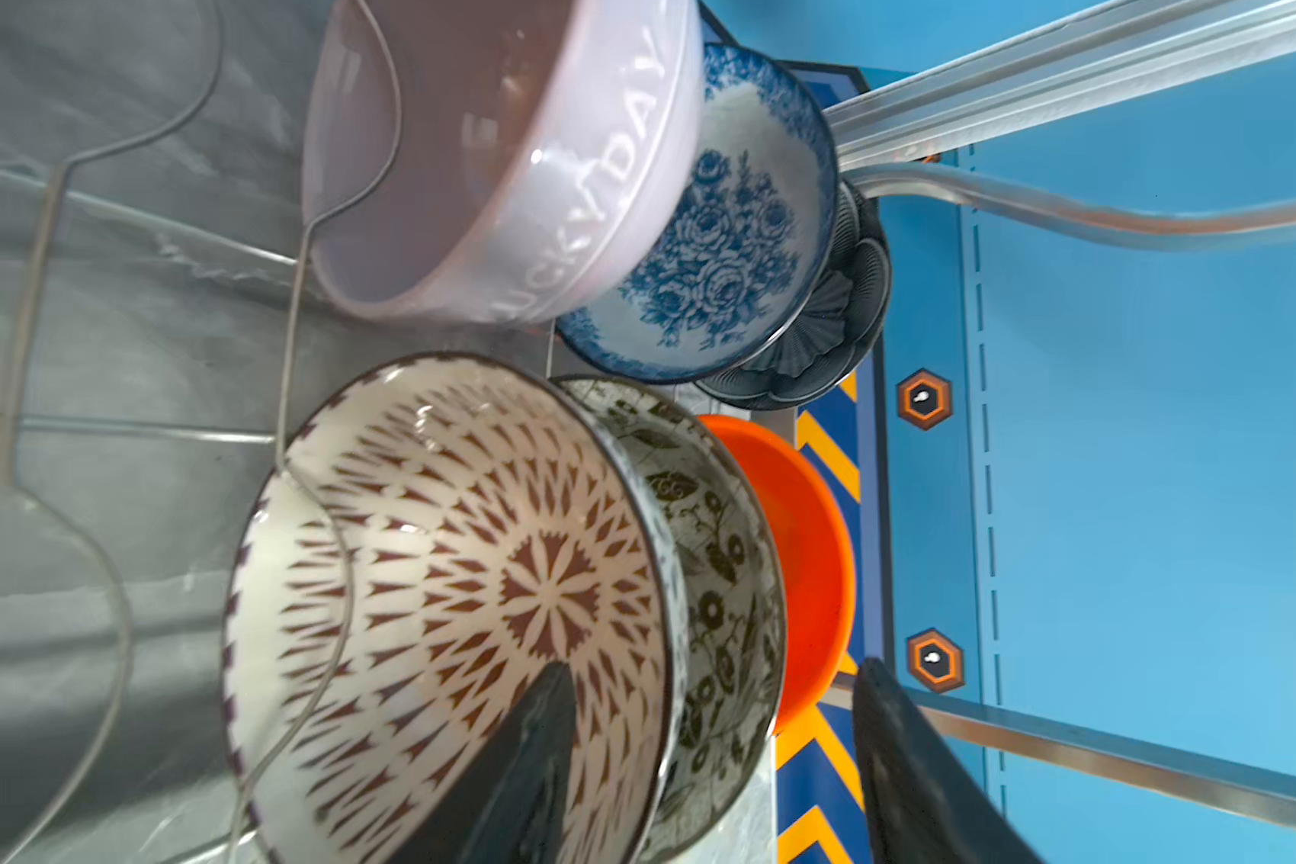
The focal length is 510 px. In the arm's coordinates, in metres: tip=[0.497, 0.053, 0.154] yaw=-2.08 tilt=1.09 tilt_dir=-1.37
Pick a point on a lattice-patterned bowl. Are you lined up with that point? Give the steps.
Lattice-patterned bowl: at (474, 568)
Spot straight below the gripper: (469, 616)
Gap right in the picture ≈ 0.001 m
Gap up in the picture ≈ 0.012 m
Picture right, in the arm's axes = (cos(yaw), sin(yaw)) = (cos(-2.08), sin(-2.08)) = (-0.487, -0.873)
Picture up, in the arm's axes = (-sin(yaw), cos(yaw)) = (0.873, -0.487)
Move = gap right × picture right + gap up × picture up = 0.001 × (-0.487, -0.873) + 0.012 × (0.873, -0.487) = (0.010, -0.007) m
New position = tip + move = (0.497, 0.053) + (0.010, -0.007) = (0.507, 0.046) m
Length of the move = √(0.010² + (-0.007)²) = 0.012 m
Lined up (within 0.02 m)? 0.012 < 0.02, so yes
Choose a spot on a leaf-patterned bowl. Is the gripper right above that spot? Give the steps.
Leaf-patterned bowl: at (714, 568)
Spot straight below the gripper: (469, 616)
Gap right in the picture ≈ 0.059 m
Gap up in the picture ≈ 0.009 m
Picture right, in the arm's axes = (cos(yaw), sin(yaw)) = (cos(-2.08), sin(-2.08)) = (-0.487, -0.873)
Picture up, in the arm's axes = (-sin(yaw), cos(yaw)) = (0.873, -0.487)
Move = gap right × picture right + gap up × picture up = 0.059 × (-0.487, -0.873) + 0.009 × (0.873, -0.487) = (-0.021, -0.056) m
New position = tip + move = (0.497, 0.053) + (-0.021, -0.056) = (0.476, -0.003) m
Length of the move = √((-0.021)² + (-0.056)²) = 0.060 m
Lined up (within 0.02 m)? 0.060 ≥ 0.02, so no
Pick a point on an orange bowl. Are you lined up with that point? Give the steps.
Orange bowl: at (810, 553)
Spot straight below the gripper: (469, 616)
Gap right in the picture ≈ 0.102 m
Gap up in the picture ≈ 0.011 m
Picture right, in the arm's axes = (cos(yaw), sin(yaw)) = (cos(-2.08), sin(-2.08)) = (-0.487, -0.873)
Picture up, in the arm's axes = (-sin(yaw), cos(yaw)) = (0.873, -0.487)
Move = gap right × picture right + gap up × picture up = 0.102 × (-0.487, -0.873) + 0.011 × (0.873, -0.487) = (-0.040, -0.094) m
New position = tip + move = (0.497, 0.053) + (-0.040, -0.094) = (0.457, -0.041) m
Length of the move = √((-0.040)² + (-0.094)²) = 0.102 m
Lined up (within 0.02 m)? 0.102 ≥ 0.02, so no
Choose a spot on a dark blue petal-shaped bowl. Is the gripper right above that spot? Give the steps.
Dark blue petal-shaped bowl: at (840, 328)
Spot straight below the gripper: (469, 616)
Gap right in the picture ≈ 0.173 m
Gap up in the picture ≈ 0.111 m
Picture right, in the arm's axes = (cos(yaw), sin(yaw)) = (cos(-2.08), sin(-2.08)) = (-0.487, -0.873)
Picture up, in the arm's axes = (-sin(yaw), cos(yaw)) = (0.873, -0.487)
Move = gap right × picture right + gap up × picture up = 0.173 × (-0.487, -0.873) + 0.111 × (0.873, -0.487) = (0.013, -0.205) m
New position = tip + move = (0.497, 0.053) + (0.013, -0.205) = (0.510, -0.152) m
Length of the move = √(0.013² + (-0.205)²) = 0.205 m
Lined up (within 0.02 m)? 0.205 ≥ 0.02, so no
